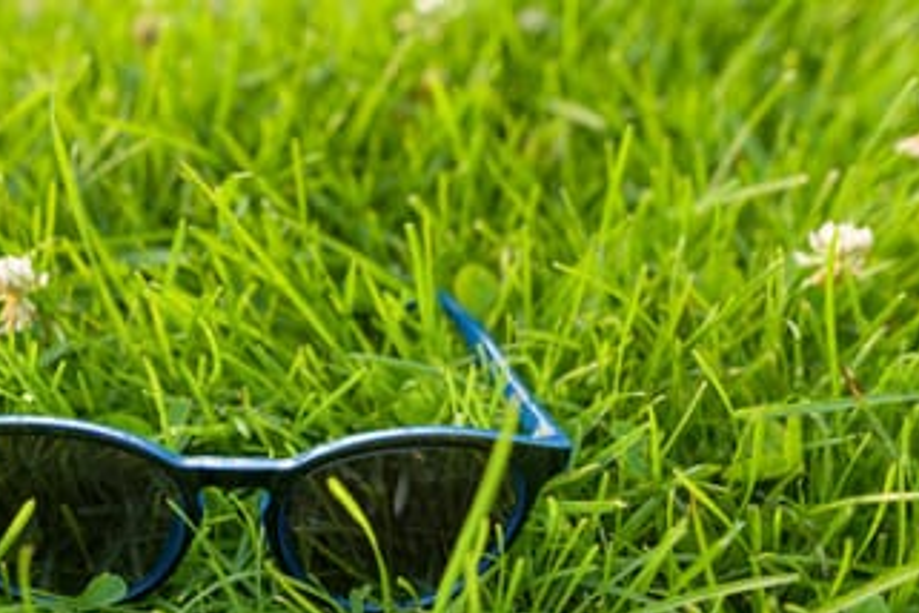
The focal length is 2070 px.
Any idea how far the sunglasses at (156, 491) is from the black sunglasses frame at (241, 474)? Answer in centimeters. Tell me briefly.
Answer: Roughly 1.9 cm in a straight line.
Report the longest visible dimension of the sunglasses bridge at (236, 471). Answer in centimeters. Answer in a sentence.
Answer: My estimate is 2.2 cm.
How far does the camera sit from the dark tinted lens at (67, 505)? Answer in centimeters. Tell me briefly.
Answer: Close to 43.5 cm.
